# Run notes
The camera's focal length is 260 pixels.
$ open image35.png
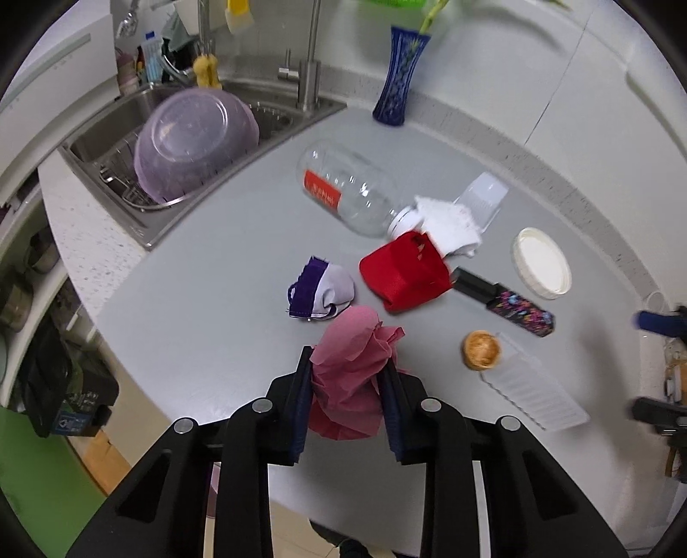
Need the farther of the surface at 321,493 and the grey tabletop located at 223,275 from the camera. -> the grey tabletop located at 223,275
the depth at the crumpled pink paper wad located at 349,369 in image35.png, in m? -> 0.099 m
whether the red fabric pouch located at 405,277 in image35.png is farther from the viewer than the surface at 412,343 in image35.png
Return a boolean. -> false
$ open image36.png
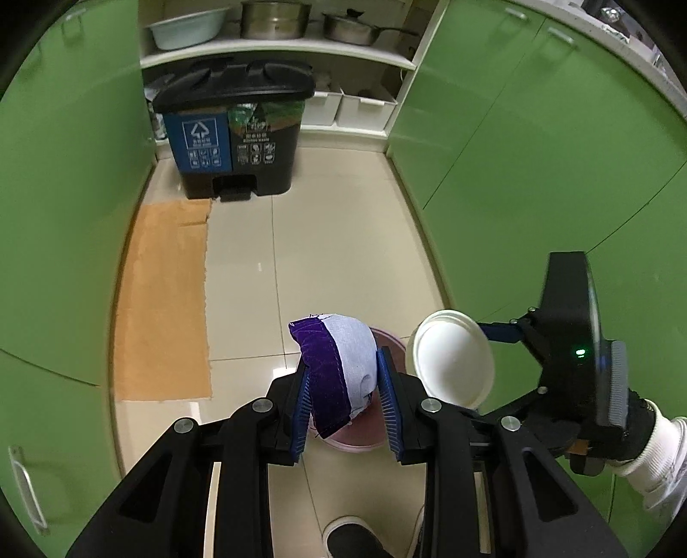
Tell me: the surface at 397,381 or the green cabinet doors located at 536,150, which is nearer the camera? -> the surface at 397,381
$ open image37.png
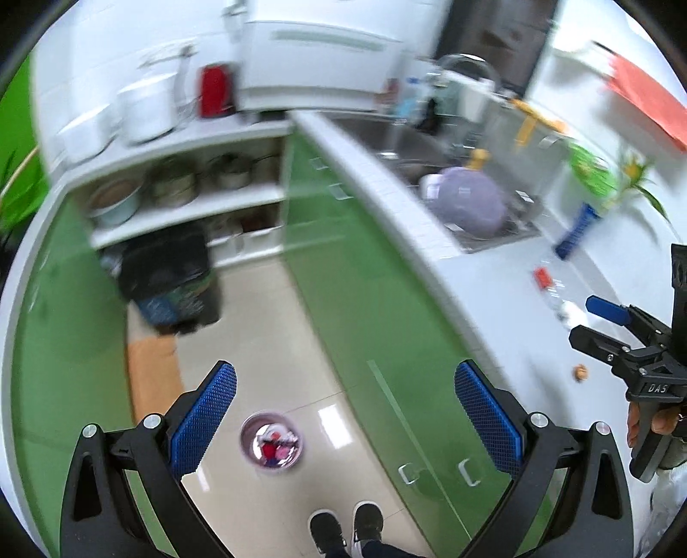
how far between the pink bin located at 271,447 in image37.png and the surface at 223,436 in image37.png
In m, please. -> 0.206 m
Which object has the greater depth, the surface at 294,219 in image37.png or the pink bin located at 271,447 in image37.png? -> the surface at 294,219 in image37.png
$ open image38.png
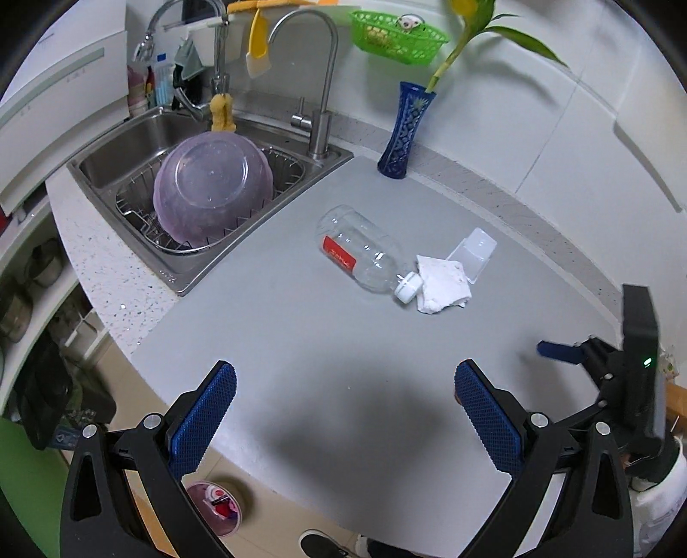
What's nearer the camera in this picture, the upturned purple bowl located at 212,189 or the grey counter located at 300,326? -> the grey counter
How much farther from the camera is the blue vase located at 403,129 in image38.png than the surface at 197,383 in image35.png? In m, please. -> 0.200 m
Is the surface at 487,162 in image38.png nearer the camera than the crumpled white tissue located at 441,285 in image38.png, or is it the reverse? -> the crumpled white tissue located at 441,285 in image38.png
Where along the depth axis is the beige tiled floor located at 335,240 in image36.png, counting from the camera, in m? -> 0.756 m
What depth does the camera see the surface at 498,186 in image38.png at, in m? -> 0.404 m
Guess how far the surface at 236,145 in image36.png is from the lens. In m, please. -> 0.566 m
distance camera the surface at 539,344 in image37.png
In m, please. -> 0.348 m
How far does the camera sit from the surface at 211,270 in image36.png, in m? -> 0.631 m
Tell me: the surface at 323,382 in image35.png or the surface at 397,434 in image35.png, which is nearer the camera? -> the surface at 397,434 in image35.png
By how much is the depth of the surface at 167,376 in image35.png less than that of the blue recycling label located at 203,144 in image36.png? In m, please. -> 0.364 m
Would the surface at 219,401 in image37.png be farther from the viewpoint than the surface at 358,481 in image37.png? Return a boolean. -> false
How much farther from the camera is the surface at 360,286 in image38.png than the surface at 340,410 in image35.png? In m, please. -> 0.196 m
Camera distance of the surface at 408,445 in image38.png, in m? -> 0.210 m
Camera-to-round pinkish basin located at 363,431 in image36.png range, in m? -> 0.468 m
